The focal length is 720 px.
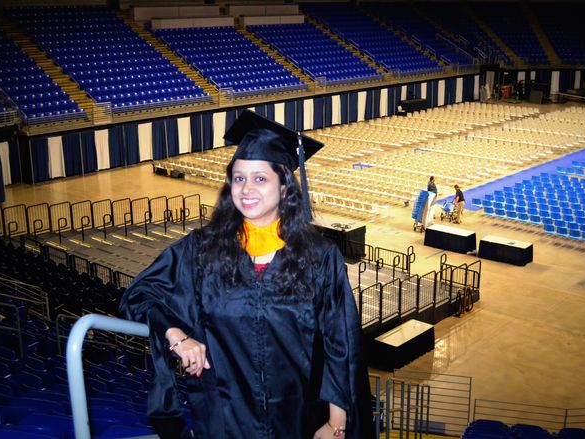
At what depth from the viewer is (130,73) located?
104ft

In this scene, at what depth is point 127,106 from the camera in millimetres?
28681

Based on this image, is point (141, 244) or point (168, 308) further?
point (141, 244)

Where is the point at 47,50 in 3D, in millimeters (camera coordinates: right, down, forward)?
(-10295, -7103, 30403)

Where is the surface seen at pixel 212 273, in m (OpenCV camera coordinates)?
(-0.36, 0.24, 3.22)

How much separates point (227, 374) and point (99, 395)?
12.0 feet

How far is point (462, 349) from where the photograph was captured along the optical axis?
13415mm

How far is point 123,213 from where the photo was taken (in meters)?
21.5

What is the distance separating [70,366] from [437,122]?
1400 inches

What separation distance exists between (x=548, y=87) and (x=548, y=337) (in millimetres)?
36402

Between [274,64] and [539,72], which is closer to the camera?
[274,64]

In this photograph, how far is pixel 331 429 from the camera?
318 cm

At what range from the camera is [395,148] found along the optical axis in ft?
103

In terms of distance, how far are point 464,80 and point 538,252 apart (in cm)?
2876

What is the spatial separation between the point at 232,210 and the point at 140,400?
4.21 metres

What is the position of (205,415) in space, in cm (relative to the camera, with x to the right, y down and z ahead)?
(-39, 89, 326)

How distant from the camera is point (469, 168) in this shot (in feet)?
89.1

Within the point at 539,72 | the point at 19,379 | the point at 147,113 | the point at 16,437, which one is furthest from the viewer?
the point at 539,72

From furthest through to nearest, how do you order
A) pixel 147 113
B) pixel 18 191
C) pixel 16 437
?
pixel 147 113
pixel 18 191
pixel 16 437

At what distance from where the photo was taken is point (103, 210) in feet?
71.2

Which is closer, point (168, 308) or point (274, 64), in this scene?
point (168, 308)

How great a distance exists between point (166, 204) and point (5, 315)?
1026cm

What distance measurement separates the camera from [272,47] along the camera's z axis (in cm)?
3902
